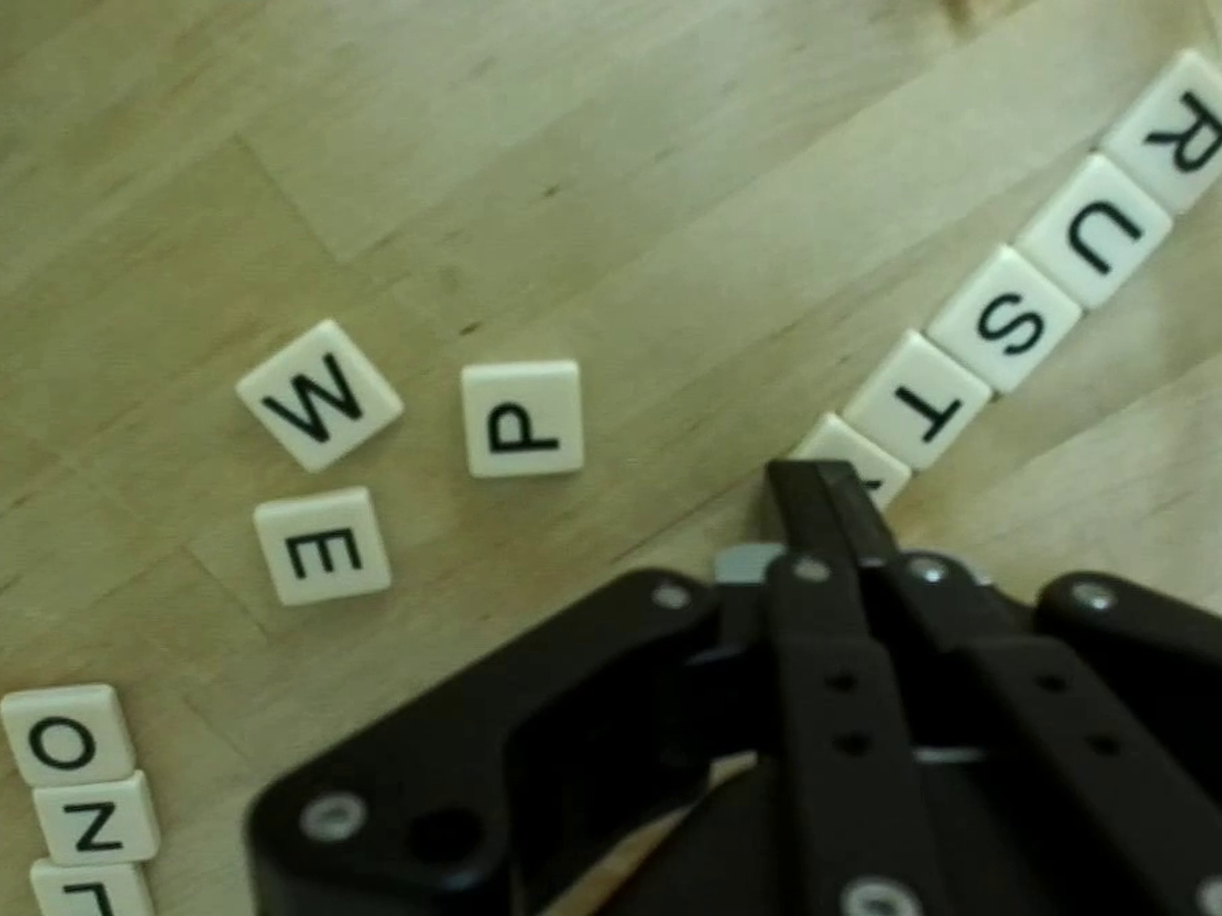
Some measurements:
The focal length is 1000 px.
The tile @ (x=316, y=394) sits 6.1 inches from the camera.
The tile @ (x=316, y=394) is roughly 0.8 inches across.
